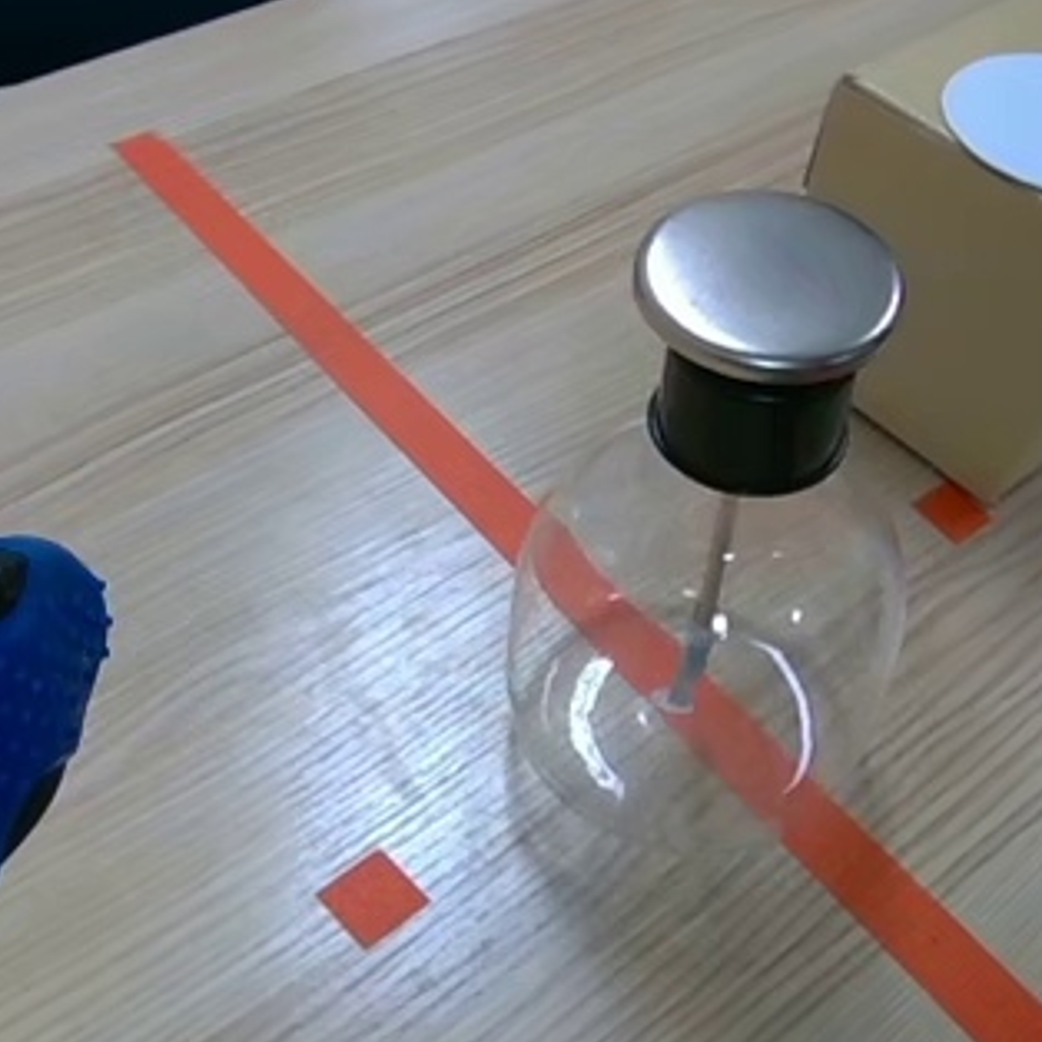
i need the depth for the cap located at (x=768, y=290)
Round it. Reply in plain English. In this image, the depth of the cap located at (x=768, y=290) is roughly 23 centimetres.
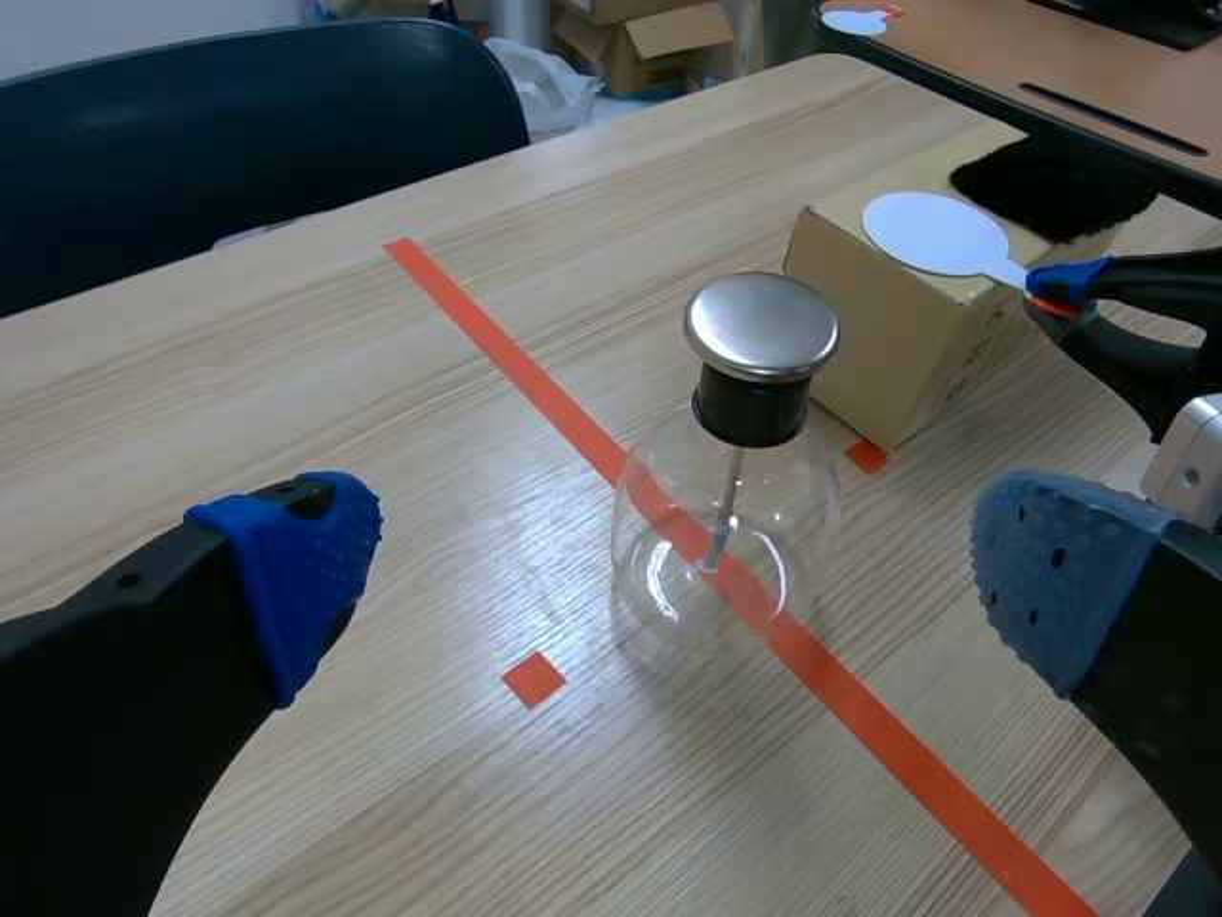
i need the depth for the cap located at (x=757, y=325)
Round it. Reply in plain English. In this image, the depth of the cap located at (x=757, y=325) is roughly 23 centimetres.
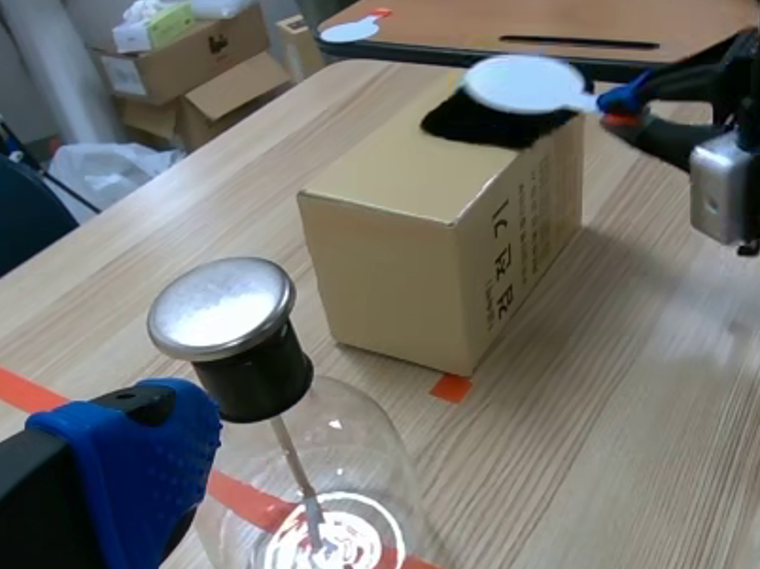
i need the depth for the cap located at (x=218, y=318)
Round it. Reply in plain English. In this image, the depth of the cap located at (x=218, y=318) is roughly 24 centimetres.
